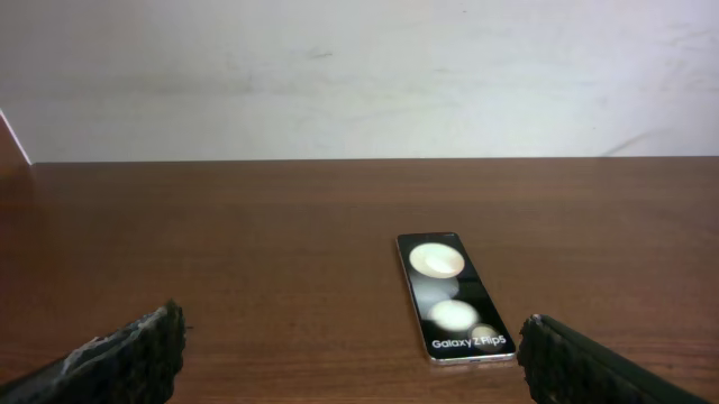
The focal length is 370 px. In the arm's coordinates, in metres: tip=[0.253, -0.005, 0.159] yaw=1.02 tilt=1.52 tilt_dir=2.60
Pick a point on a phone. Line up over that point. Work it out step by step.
Phone: pixel (454, 296)
Spot straight below the gripper: below the image
Offset right in the image: about 0.083 m
Offset up in the image: about 0.186 m
Image right, in the arm's axes = (cos(yaw), sin(yaw)) = (cos(1.02), sin(1.02)) = (0.523, 0.852)
Image up, in the arm's axes = (-sin(yaw), cos(yaw)) = (-0.852, 0.523)
Move = offset right * image right + offset up * image up = 0.083 * (0.523, 0.852) + 0.186 * (-0.852, 0.523) = (-0.115, 0.168) m
New position = tip + move = (0.253, -0.005) + (-0.115, 0.168) = (0.138, 0.163) m
Length of the move = sqrt((-0.115)^2 + 0.168^2) = 0.204 m
Lined up before moving (within 0.02 m)? 0.204 >= 0.02, so no
